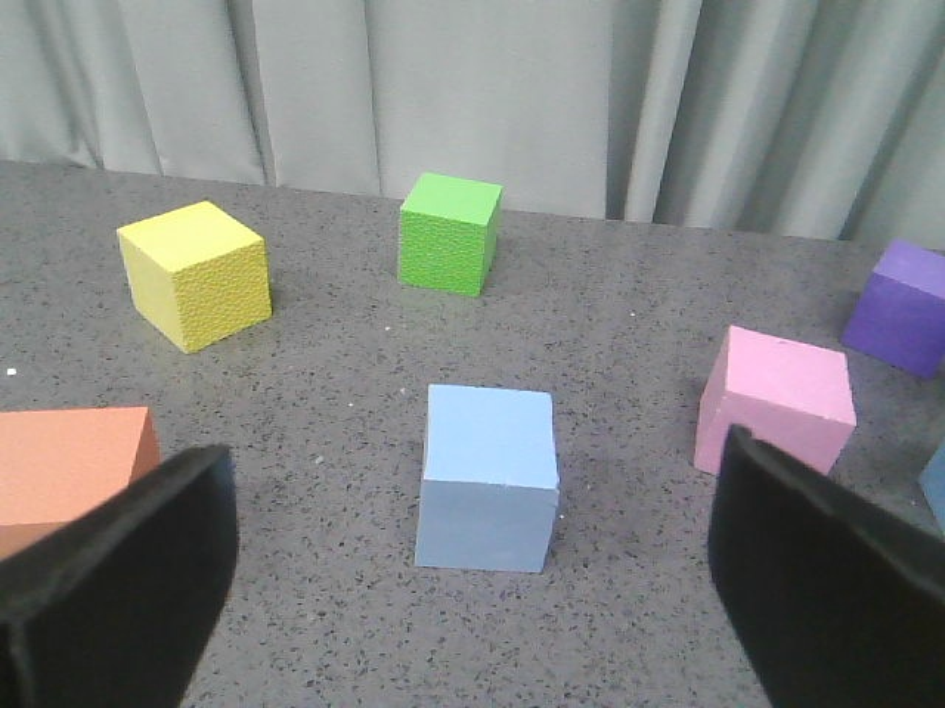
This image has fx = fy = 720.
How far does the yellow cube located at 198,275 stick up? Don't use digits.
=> Six centimetres
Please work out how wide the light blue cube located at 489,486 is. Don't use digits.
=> Six centimetres
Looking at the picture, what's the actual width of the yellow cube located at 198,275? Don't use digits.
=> Nine centimetres
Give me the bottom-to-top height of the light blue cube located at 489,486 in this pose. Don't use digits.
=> Six centimetres
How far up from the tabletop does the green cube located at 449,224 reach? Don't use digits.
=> Six centimetres
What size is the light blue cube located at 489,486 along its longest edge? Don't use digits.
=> Eight centimetres
